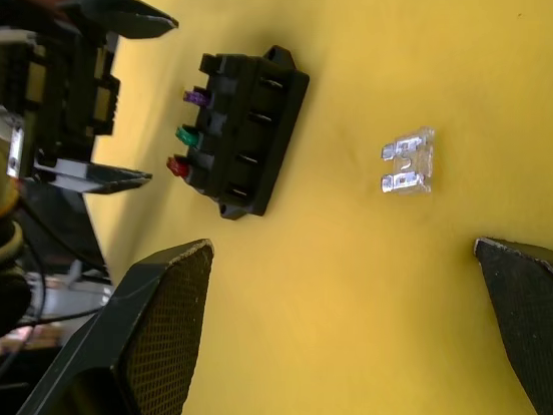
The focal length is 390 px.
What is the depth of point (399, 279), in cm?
11.5
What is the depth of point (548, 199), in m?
0.090
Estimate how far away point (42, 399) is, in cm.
5.4
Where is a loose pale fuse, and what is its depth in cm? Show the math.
Location: (408, 162)
Edge pixels: (408, 135), (408, 193)
Size in pixels = 193 - 135 = 58 px
True size ~ 1.8 cm
Distance = focal length * true size / size in pixels = 390 * 1.8 / 58 = 12.1 cm
